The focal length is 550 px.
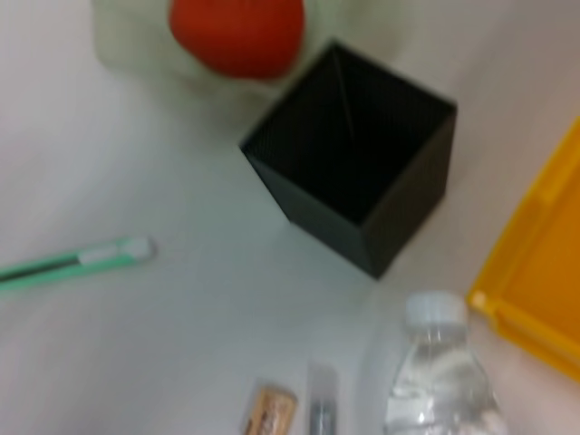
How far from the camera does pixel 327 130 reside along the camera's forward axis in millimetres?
317

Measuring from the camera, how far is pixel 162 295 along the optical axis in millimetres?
354

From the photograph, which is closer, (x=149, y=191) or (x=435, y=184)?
(x=435, y=184)

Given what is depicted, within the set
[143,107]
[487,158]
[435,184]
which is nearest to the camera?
[435,184]

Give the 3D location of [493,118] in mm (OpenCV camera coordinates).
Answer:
(125, -64, 351)

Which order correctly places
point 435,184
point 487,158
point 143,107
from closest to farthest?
point 435,184 < point 487,158 < point 143,107

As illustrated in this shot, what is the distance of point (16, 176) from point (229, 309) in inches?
7.88

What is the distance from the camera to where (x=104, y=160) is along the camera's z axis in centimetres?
40.1

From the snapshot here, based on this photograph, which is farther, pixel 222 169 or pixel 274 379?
pixel 222 169

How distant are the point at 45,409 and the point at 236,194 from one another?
17.9 cm

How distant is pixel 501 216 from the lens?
32.9 cm

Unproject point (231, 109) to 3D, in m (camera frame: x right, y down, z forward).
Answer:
(-0.046, -0.079, 0.395)

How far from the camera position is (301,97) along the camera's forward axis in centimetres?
27.6

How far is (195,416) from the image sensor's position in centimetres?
32.4

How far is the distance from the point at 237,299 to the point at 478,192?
16.2cm

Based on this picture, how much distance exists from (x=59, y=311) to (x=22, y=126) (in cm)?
15.6

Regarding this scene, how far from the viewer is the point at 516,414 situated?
291 millimetres

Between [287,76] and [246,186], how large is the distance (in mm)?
87

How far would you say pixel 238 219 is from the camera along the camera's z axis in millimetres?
363

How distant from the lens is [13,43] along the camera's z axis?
46.3 centimetres

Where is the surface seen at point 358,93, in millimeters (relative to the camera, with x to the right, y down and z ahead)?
(34, -67, 296)

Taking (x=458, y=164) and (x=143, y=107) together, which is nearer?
(x=458, y=164)

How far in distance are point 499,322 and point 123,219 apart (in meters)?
0.25
